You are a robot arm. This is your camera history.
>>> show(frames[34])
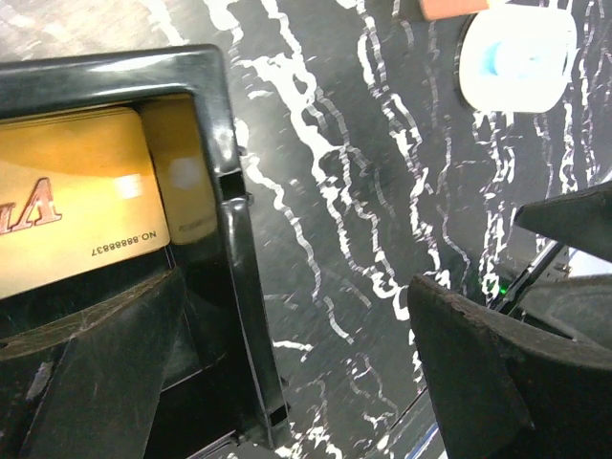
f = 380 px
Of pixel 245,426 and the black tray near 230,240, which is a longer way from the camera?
Pixel 245,426
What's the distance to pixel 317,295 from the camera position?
24.2 cm
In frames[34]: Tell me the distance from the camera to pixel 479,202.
32.2 cm
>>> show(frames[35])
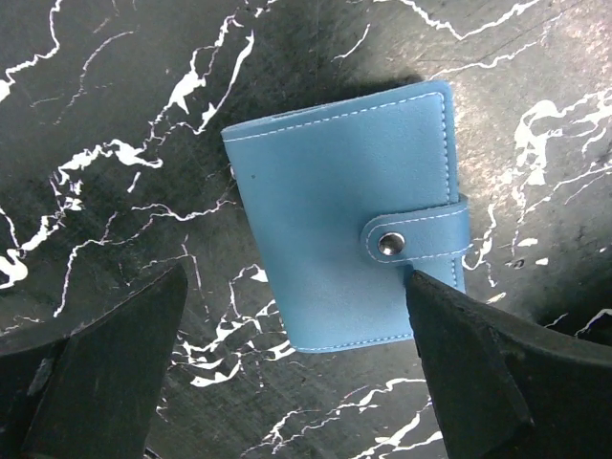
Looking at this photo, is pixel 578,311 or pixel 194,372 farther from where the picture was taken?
Pixel 194,372
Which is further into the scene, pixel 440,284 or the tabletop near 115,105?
The tabletop near 115,105
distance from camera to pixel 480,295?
16.7 cm
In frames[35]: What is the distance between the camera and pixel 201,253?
17.5 cm
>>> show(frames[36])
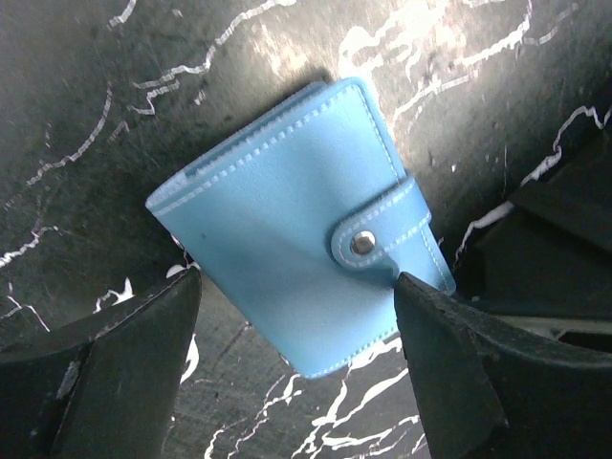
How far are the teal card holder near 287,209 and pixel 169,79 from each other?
5.6 cm
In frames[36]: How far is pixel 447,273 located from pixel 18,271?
16.2 cm
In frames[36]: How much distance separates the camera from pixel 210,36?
11.6 cm
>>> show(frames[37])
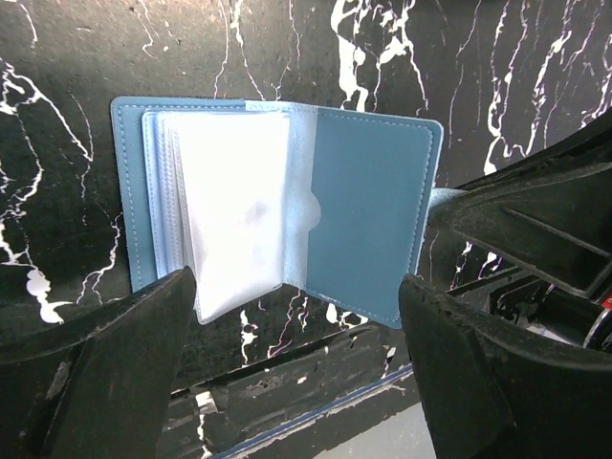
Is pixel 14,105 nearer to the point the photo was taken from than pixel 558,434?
No
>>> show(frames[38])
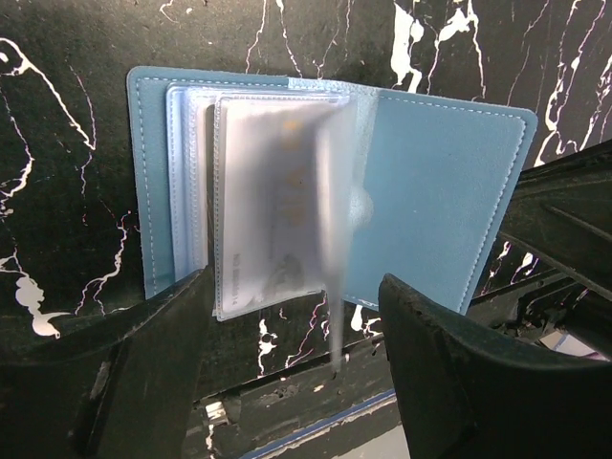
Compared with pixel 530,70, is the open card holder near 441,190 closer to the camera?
Yes
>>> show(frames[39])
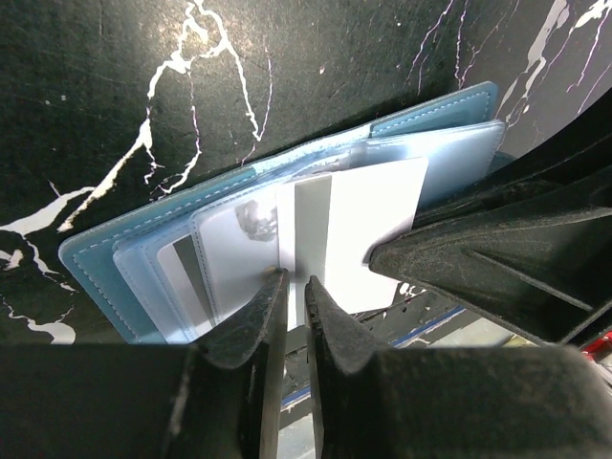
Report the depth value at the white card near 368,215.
13.7 cm
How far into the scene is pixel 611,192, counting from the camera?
11.3 cm
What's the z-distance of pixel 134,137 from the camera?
9.0 cm
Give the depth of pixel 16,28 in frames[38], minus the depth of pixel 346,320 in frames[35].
-5.3 cm
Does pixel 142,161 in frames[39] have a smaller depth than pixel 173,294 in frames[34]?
Yes
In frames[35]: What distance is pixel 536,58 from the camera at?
12.6 cm
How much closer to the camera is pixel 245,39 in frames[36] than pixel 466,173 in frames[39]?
3.0 cm
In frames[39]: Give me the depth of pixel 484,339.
52.7 cm
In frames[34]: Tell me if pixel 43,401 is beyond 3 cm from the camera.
Yes
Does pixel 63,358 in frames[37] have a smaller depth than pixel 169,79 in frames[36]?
Yes
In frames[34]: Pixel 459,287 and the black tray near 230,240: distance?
29.1 cm
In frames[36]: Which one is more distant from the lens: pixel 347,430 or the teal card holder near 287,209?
Pixel 347,430
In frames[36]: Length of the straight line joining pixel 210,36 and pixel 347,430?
20.7 cm
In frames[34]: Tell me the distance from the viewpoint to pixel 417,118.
24.8 cm
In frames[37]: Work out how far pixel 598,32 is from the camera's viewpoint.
29.8 cm
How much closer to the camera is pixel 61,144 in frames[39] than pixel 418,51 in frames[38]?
8.9 cm
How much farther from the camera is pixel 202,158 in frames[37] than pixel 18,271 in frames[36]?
3.2 cm
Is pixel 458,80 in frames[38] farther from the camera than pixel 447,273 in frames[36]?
Yes
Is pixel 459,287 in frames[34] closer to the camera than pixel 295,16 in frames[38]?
No
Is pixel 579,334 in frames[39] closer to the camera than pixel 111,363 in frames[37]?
No
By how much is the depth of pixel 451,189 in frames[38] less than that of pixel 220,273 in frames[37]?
3.6 cm
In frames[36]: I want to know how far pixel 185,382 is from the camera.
17.2 cm
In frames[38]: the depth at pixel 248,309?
17.7 cm
